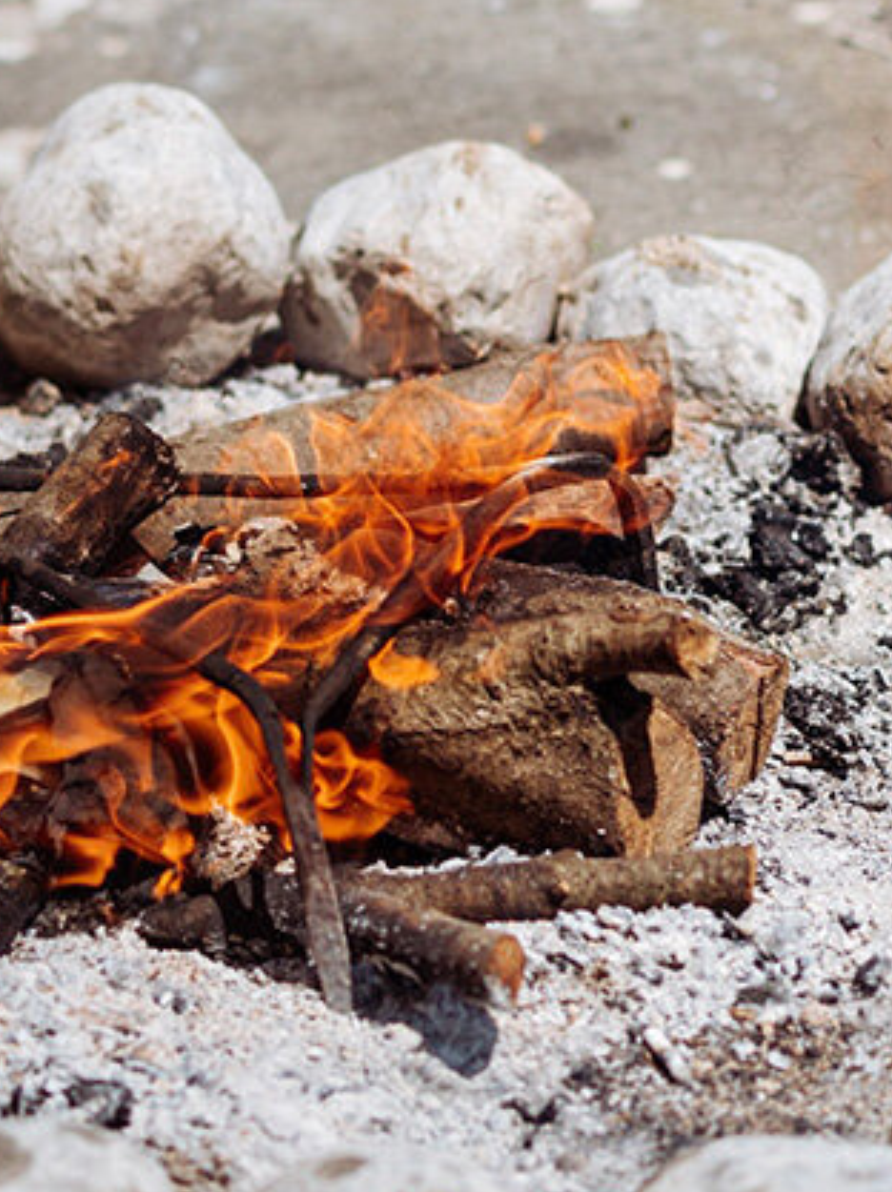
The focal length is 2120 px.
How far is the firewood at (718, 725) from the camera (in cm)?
279.9
